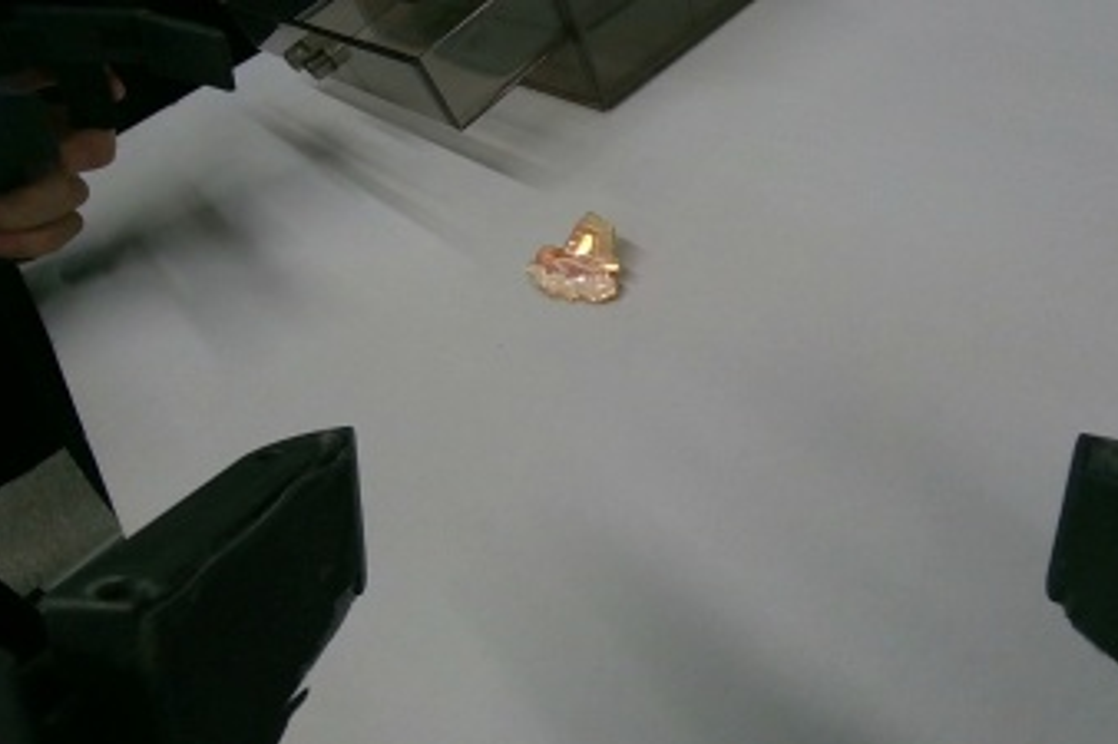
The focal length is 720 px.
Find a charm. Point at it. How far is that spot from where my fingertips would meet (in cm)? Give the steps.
Where the fingertips would meet: pixel (687, 438), depth: about 11.2 cm
Charm: pixel (570, 272), depth: about 24.4 cm
Ahead = object depth - fingertip depth = 24.4 - 11.2 = 13.2 cm
Right of the fingertips: about -2.9 cm
Down from the fingertips: about -4.8 cm
Distance = sqrt(ahead^2 + right^2 + down^2) = sqrt(13.2^2 + (-2.9)^2 + (-4.8)^2) = 14.3 cm
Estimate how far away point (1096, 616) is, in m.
0.082
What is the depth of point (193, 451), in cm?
25.8
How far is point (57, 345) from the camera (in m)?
0.338
